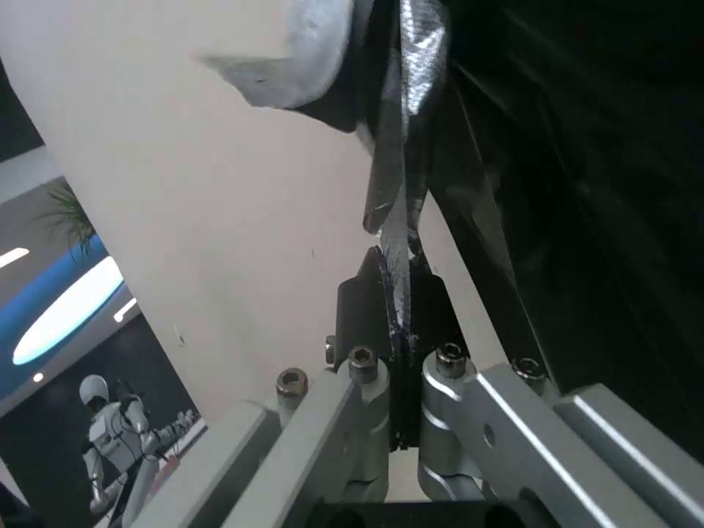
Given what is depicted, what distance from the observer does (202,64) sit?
1.686ft

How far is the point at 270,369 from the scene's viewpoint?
77.6cm

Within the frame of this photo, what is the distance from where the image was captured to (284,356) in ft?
2.283

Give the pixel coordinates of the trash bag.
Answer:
(402, 175)
